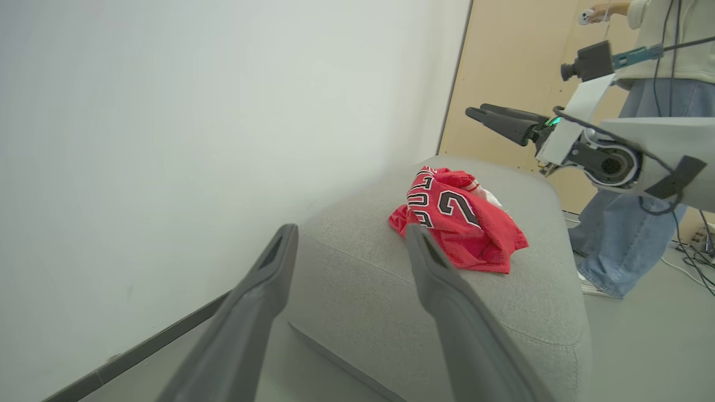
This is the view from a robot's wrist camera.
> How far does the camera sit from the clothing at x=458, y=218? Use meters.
Around 0.424 meters.
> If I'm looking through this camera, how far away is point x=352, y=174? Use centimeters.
It's 118.5 centimeters away.
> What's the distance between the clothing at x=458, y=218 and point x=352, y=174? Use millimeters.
That's roughly 791 millimeters.
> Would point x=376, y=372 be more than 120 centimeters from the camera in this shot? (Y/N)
N
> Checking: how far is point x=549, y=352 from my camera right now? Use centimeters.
It's about 35.7 centimeters away.
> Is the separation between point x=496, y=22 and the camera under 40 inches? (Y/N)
N
